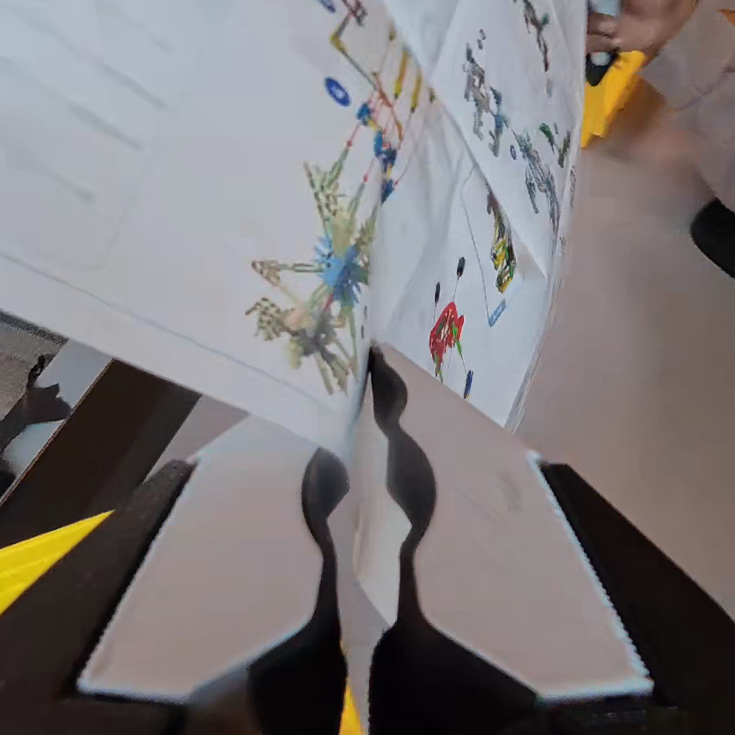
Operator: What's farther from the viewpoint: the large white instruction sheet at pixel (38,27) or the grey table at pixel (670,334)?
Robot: The grey table.
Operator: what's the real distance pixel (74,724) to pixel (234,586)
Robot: 2.2 cm.
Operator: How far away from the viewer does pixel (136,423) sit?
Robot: 60.9 cm.
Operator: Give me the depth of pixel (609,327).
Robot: 61.6 cm.
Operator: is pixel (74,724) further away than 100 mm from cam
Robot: No.
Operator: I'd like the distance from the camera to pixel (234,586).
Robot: 7.4 cm.
